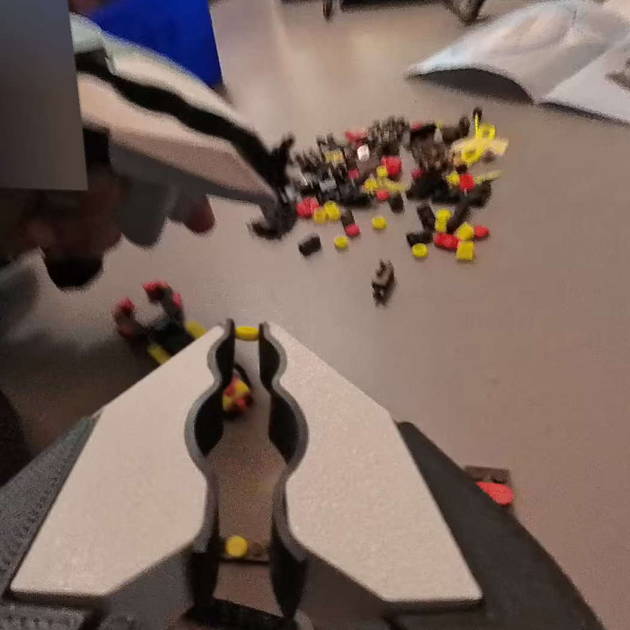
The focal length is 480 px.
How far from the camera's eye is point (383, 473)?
0.082 m

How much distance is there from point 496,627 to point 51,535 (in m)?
0.062

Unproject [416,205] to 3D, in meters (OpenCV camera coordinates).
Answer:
(0.060, -0.066, 0.329)

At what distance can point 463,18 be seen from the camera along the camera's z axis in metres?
0.506

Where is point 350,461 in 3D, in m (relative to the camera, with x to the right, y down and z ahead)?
(0.006, 0.026, 0.084)

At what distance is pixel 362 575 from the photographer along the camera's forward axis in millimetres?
64

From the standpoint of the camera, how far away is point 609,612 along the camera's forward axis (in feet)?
0.519

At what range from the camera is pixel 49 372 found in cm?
27.9

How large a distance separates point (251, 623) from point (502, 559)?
0.129m

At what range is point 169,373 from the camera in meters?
0.103

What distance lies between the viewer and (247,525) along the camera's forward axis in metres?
0.193

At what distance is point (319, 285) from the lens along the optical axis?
292 mm

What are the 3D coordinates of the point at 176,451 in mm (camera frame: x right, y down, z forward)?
(-25, 25, 81)

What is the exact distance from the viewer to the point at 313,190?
0.357 meters
